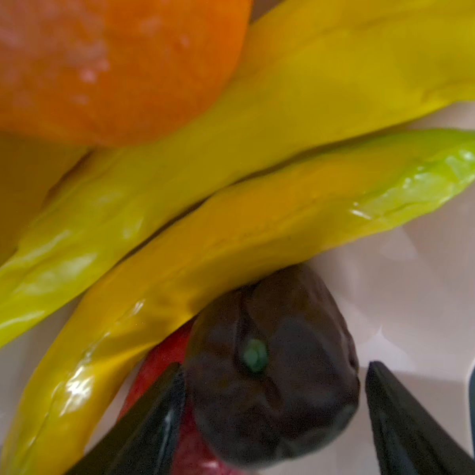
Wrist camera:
<question>To aim straight at the dark brown lumpy fruit, how far up or down in the gripper frame should the gripper travel? Roughly is fine. Reply in plain English.</question>
<answer>In the end effector frame, the vertical misalignment between the approach axis and the dark brown lumpy fruit is 1 in up.</answer>
<question>left/right + up/down from the tool axis to the strawberry located at 192,454
Roughly is fine. Reply in plain English.</question>
<answer>Centering the claw on the strawberry located at 192,454 means moving it 1 in to the left and 0 in down.</answer>
